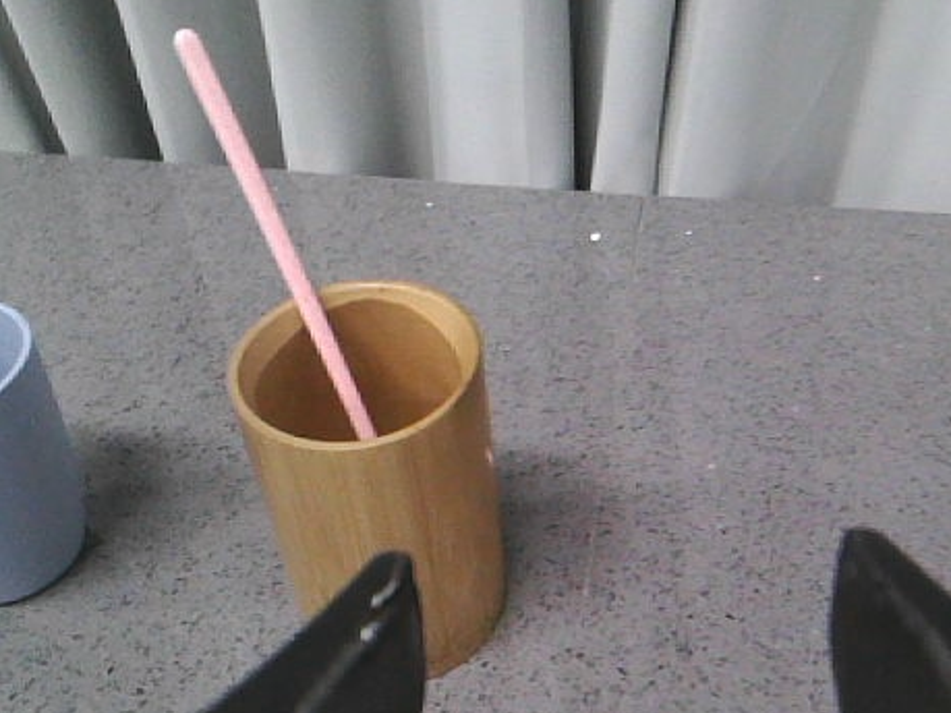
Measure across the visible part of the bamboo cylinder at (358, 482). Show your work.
Real size ~ 7.3 cm
Edges: (264, 492), (493, 469)
Apparent size = sqrt((493 - 264)**2 + (492 - 469)**2) = 230 px
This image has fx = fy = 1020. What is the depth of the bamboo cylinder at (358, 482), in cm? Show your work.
Distance = focal length * real size / apparent size = 1020 * 7.3 / 230 = 32.4 cm
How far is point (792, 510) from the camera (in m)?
0.449
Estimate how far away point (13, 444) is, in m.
0.357
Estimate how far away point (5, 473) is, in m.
0.358
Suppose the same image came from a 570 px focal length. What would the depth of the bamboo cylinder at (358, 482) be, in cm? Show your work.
Distance = focal length * real size / apparent size = 570 * 7.3 / 230 = 18.1 cm
